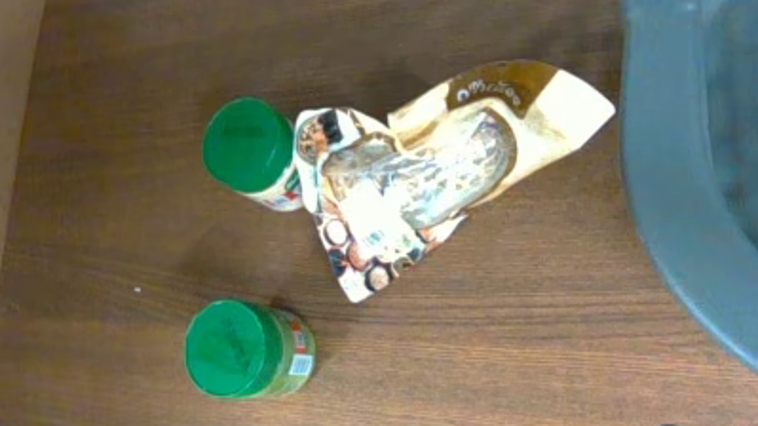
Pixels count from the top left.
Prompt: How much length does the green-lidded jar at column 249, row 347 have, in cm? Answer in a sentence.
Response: In the real world, the longest dimension of the green-lidded jar at column 249, row 347 is about 9.3 cm.

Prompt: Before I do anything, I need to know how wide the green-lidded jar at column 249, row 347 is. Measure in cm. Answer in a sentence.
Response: The physical width of the green-lidded jar at column 249, row 347 comes out to 6.1 cm.

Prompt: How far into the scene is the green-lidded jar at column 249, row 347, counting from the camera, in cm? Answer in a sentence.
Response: The depth of the green-lidded jar at column 249, row 347 is 41.0 cm.

